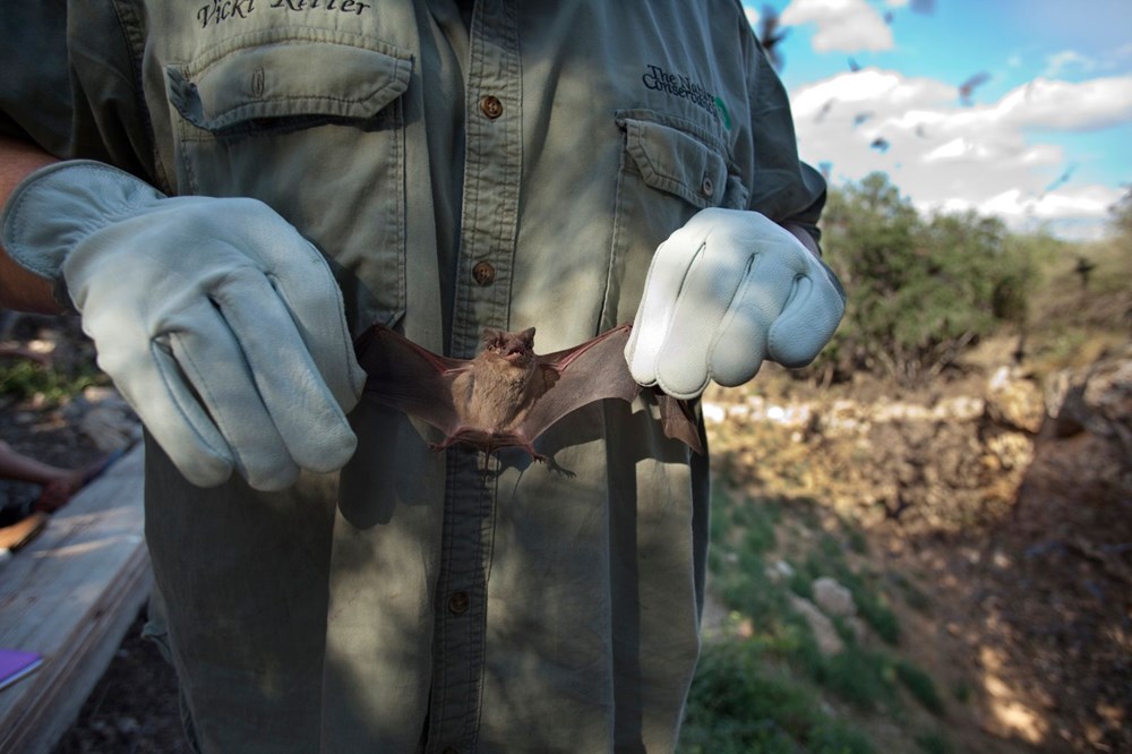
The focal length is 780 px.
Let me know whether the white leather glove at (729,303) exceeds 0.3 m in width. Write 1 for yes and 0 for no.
0
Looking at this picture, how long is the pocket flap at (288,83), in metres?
About 0.133 m.
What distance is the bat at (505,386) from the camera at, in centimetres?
About 47.7 cm.
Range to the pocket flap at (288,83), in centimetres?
About 42.9 cm.
